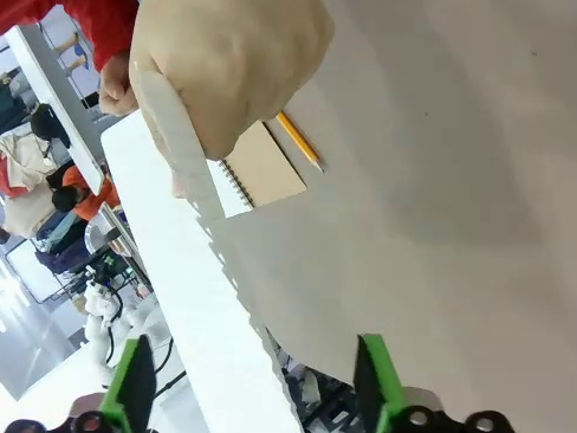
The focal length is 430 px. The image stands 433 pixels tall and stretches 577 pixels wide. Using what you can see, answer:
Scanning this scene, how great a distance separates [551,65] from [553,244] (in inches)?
4.44

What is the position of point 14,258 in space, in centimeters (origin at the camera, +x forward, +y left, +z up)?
(479.1, 354.9, -52.1)

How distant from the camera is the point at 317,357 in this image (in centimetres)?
74.4

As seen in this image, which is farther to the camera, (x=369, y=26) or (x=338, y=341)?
(x=338, y=341)

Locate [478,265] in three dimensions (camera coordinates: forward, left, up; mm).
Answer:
(298, -142, -35)

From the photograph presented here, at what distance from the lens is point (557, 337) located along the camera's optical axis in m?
0.27

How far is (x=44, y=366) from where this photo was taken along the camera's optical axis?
165.32 inches

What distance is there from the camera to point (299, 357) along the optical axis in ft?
2.76

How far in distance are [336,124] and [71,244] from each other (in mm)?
3741

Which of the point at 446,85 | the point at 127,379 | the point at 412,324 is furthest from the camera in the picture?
the point at 412,324

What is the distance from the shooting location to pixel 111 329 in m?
2.42

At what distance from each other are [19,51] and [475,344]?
2101 mm

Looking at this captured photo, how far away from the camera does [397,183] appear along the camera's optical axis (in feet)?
1.05

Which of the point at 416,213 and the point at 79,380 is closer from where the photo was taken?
the point at 416,213

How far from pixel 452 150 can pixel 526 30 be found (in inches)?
3.92

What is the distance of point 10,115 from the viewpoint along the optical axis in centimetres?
397.8

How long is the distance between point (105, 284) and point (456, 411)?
2246 mm

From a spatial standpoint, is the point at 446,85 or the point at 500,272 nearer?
the point at 446,85

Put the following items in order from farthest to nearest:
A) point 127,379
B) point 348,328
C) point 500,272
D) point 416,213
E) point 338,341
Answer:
point 338,341 > point 348,328 > point 416,213 > point 500,272 > point 127,379

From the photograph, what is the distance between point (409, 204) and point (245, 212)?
0.31m

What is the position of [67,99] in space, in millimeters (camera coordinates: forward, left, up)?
(1617, 927, 505)

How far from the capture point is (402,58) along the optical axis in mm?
246

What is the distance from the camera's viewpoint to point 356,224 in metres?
0.40
